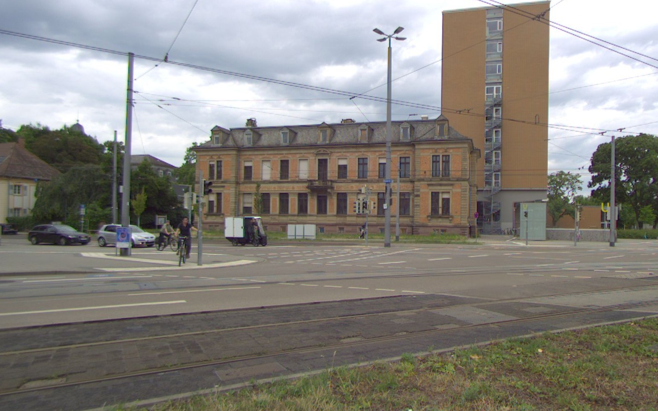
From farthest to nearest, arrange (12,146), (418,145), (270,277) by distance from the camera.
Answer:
1. (12,146)
2. (418,145)
3. (270,277)

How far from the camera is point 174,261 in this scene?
17.5m

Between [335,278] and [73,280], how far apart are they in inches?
254

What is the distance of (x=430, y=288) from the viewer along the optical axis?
32.0ft

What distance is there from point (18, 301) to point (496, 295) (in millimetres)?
9091

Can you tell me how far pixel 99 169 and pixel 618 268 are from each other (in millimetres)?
64975

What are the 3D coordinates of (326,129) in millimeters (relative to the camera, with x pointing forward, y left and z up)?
(56072, 223, 9147)

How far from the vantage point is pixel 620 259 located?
18738 millimetres

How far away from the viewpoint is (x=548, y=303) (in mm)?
8002

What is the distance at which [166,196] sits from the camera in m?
68.9

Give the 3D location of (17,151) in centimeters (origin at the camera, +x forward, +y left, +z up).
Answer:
(7088, 4581, 769)

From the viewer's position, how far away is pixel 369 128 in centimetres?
5568

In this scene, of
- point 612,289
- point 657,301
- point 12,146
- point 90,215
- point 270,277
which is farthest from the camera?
point 12,146

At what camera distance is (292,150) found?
188ft

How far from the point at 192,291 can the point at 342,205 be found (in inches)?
1988

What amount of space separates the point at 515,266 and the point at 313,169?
42258mm

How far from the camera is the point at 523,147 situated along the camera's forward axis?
7260 centimetres

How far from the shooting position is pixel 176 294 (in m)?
9.32

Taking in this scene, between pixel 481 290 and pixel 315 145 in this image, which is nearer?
pixel 481 290

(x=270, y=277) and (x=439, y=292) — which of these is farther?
(x=270, y=277)

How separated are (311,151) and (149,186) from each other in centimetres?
2395

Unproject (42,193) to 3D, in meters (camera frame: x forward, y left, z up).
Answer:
(61.74, 36.95, 1.43)

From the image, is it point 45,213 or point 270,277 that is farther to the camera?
point 45,213
